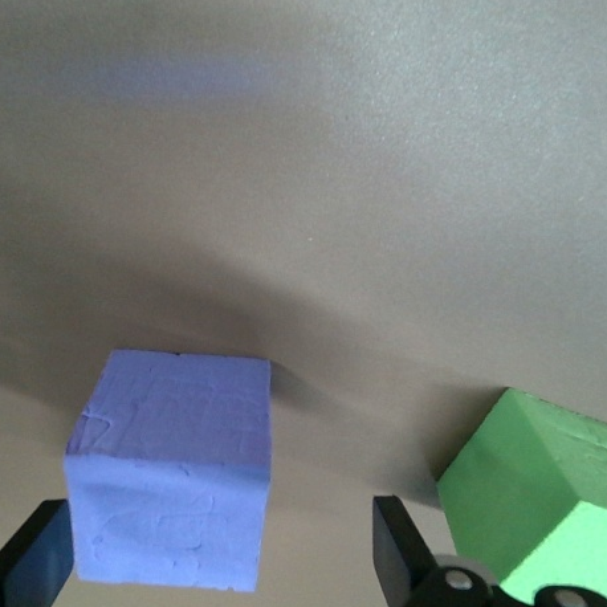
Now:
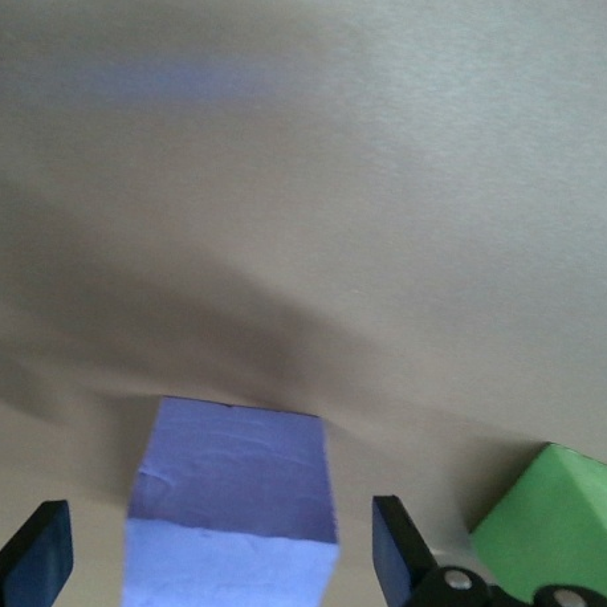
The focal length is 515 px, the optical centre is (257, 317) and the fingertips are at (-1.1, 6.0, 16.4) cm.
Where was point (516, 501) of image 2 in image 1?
[477, 445]
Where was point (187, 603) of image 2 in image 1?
[136, 537]
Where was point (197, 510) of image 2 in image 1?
[133, 444]
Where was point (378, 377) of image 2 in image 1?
[341, 334]
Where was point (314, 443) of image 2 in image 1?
[259, 382]
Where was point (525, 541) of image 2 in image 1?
[484, 481]
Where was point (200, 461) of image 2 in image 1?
[143, 403]
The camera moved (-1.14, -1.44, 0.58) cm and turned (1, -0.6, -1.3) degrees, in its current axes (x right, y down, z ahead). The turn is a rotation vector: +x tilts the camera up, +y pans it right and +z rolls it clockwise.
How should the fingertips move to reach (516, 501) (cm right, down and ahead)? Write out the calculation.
Match in image 1: (477, 445)
Lens distortion: small
Without the rotation = (477, 445) rotated by (-1, 0.6, 1.3) degrees = (481, 460)
Parallax in y = 460 − 501 = -41 px
Pixels from centre = 460 − 317 = 143 px
Depth = (focal length × move down − pixels from centre × move ahead) ÷ parallax = (515 × (-1.44) − 143 × 0.58) ÷ (-41) = (-741.6 − 82.94) ÷ (-41) = -824.54 ÷ (-41) = 20.1 cm
Right of the camera = (x − centre x) × depth ÷ focal length = (516 − 257) × 20.1 ÷ 515 = 10.1 cm
Down from the camera = (y − centre y) × depth ÷ focal length = (501 − 317) × 20.1 ÷ 515 = 7.2 cm
Offset = (right, down, depth) − fingertips = (10.1, 7.2, 20.1) − (-1.1, 6.0, 16.4) = (11.2, 1.2, 3.7) cm
Between the fingers? no
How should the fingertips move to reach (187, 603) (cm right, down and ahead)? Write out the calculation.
Match in image 1: (136, 537)
Lens distortion: small
Without the rotation = (136, 537) rotated by (-1, 0.6, 1.3) degrees = (136, 544)
Parallax in y = 544 − 603 = -59 px
Pixels from centre = 544 − 317 = 227 px
Depth = (focal length × move down − pixels from centre × move ahead) ÷ parallax = (515 × (-1.44) − 227 × 0.58) ÷ (-59) = (-741.6 − 131.66) ÷ (-59) = -873.26 ÷ (-59) = 14.8 cm
Right of the camera = (x − centre x) × depth ÷ focal length = (187 − 257) × 14.8 ÷ 515 = -2.0 cm
Down from the camera = (y − centre y) × depth ÷ focal length = (603 − 317) × 14.8 ÷ 515 = 8.2 cm
Offset = (right, down, depth) − fingertips = (-2.0, 8.2, 14.8) − (-1.1, 6.0, 16.4) = (-0.9, 2.2, -1.6) cm
Between the fingers? no
